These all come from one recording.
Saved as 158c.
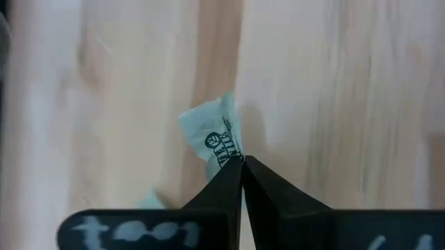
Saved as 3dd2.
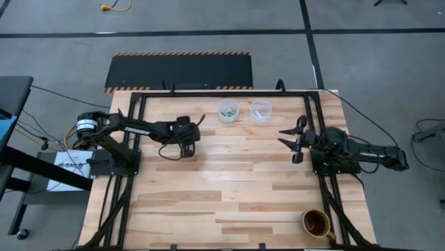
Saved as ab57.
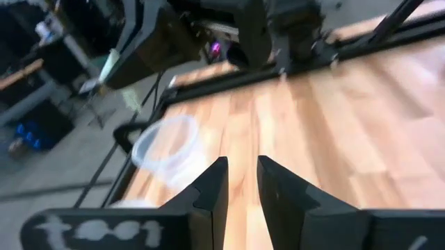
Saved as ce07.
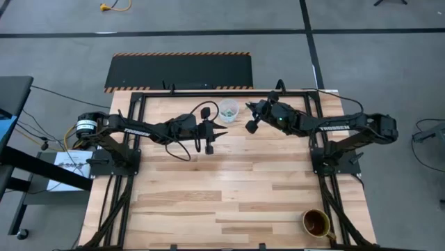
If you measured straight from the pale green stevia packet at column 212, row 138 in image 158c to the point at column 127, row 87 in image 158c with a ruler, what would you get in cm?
Around 8 centimeters.
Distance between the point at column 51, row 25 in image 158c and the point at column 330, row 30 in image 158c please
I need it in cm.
The distance is about 21 centimeters.
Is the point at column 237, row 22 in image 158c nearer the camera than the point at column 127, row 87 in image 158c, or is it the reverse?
That's the point at column 237, row 22 in image 158c.
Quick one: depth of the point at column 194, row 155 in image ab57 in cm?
It's 32 centimeters away.
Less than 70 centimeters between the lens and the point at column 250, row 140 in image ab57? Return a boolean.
True
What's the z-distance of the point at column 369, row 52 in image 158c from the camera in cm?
Close to 11 centimeters.
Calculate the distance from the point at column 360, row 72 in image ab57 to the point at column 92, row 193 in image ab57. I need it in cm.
Looks like 200 centimeters.
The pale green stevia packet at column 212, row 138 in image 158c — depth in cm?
Its depth is about 13 centimeters.
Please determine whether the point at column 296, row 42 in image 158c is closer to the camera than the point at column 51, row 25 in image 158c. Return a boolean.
True
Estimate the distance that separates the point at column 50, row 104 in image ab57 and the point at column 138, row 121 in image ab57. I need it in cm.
approx 299 centimeters
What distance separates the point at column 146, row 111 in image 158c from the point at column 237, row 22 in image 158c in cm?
Straight line: 8 centimeters.
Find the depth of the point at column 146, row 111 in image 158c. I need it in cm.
About 15 centimeters.
